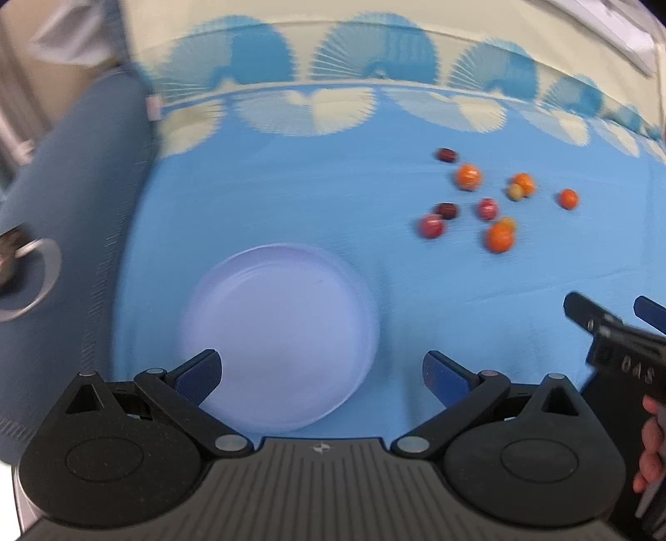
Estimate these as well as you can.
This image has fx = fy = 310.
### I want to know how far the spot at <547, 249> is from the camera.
14 inches

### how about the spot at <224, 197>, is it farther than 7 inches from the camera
yep

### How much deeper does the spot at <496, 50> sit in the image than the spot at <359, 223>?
3 inches

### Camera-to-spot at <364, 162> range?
18 inches

